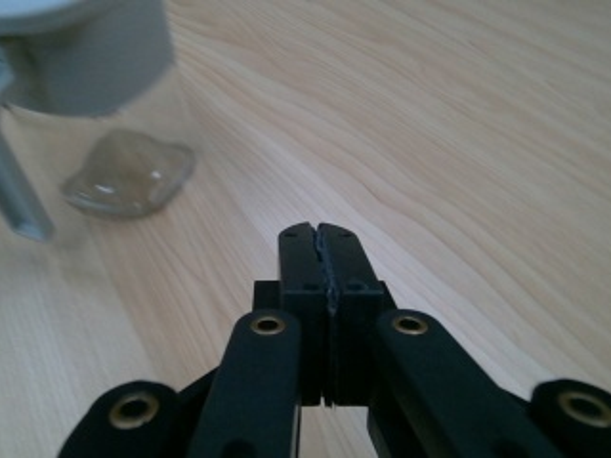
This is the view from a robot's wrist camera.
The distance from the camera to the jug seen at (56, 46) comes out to 0.146 m.
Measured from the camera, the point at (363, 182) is 0.251 m away.
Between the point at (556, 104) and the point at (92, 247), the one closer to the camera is the point at (92, 247).
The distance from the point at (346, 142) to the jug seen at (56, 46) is 0.175 m.
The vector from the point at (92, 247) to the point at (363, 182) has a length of 0.157 m.
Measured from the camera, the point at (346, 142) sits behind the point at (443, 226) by 0.044 m.
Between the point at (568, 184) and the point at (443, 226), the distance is 0.087 m.
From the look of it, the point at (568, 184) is 0.254 m from the camera.
